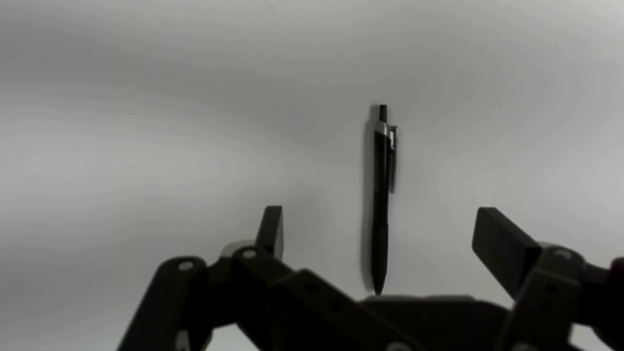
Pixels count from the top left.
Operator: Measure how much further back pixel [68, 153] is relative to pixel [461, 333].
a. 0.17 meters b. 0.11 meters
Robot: a
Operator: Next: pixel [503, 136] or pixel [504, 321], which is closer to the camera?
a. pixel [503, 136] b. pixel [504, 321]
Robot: b
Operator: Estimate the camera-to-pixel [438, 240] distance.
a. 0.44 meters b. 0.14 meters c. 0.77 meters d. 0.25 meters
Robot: d
